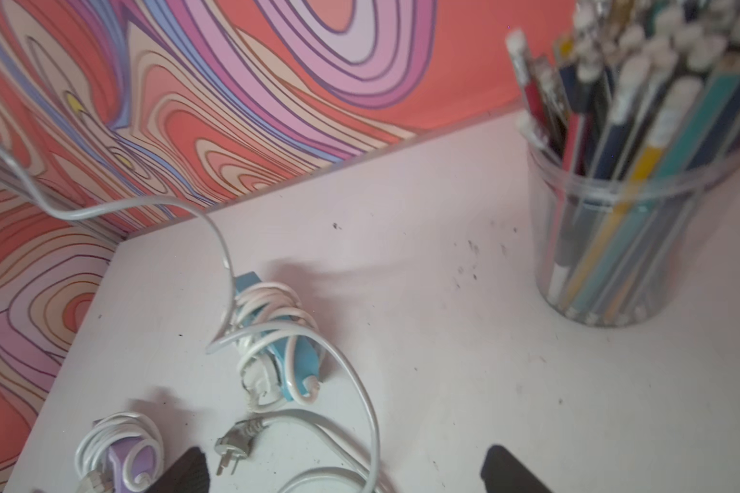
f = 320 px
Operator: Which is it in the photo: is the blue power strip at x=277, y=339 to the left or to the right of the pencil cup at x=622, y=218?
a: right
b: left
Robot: b: left
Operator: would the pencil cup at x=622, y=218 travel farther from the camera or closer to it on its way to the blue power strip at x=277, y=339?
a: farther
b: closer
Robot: a: farther
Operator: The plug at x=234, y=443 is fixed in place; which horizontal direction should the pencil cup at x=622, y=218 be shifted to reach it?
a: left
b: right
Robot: a: left
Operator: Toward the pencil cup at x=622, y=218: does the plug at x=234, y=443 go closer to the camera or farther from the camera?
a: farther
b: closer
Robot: b: closer
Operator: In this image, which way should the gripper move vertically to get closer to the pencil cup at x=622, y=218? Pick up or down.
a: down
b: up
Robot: b: up
